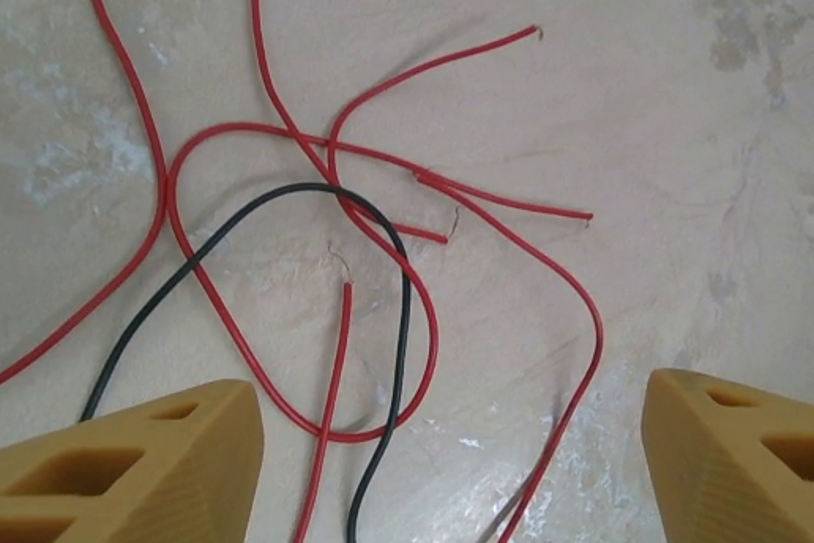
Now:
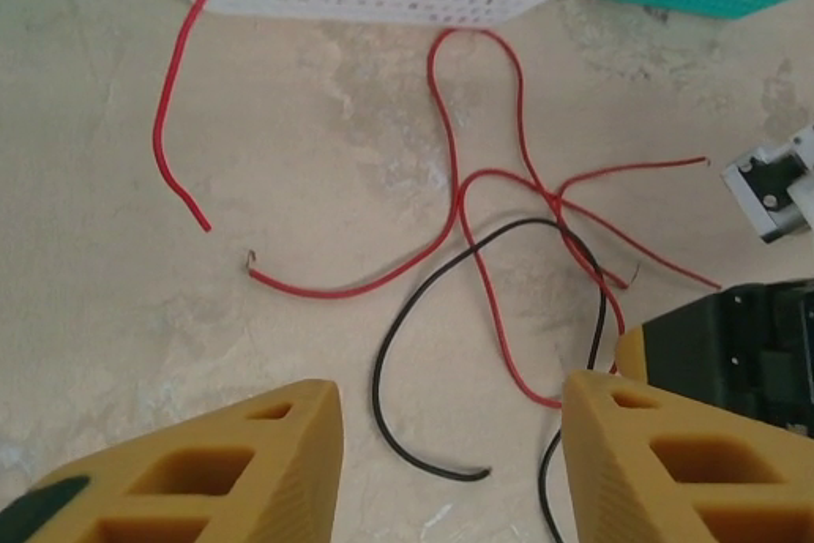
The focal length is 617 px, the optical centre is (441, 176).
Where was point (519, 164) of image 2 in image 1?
[264, 104]
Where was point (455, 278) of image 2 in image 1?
[178, 303]
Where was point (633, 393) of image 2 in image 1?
on the gripper
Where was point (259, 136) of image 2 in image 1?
out of view
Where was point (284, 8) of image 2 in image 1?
out of view
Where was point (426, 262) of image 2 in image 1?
[125, 293]
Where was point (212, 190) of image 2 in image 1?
out of view
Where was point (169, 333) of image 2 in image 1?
out of view
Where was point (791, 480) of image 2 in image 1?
on the gripper
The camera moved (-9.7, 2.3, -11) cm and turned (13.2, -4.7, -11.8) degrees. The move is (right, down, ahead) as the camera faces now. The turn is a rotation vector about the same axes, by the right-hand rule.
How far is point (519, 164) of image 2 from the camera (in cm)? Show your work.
In image 1: (264, 104)
Lens distortion: small
With the camera's turn undone = (264, 104) rotated by (-13.2, 4.7, 11.8) degrees = (322, 217)
Parallax in x = 322 - 519 = -197 px
Pixels from centre = 322 - 441 = -119 px
Depth = (focal length * move right - pixels from centre * move ahead) / parallax = (617 * (-9.7) - (-119) * (-11)) / (-197) = (-5984.9 - 1309) / (-197) = -7293.9 / (-197) = 37.0 cm
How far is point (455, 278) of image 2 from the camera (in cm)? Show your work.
In image 1: (178, 303)
Lens distortion: small
With the camera's turn undone = (178, 303) rotated by (-13.2, 4.7, 11.8) degrees = (185, 398)
Parallax in x = 185 - 455 = -270 px
Pixels from centre = 185 - 441 = -256 px
Depth = (focal length * move right - pixels from centre * move ahead) / parallax = (617 * (-9.7) - (-256) * (-11)) / (-270) = (-5984.9 - 2816) / (-270) = -8800.9 / (-270) = 32.6 cm
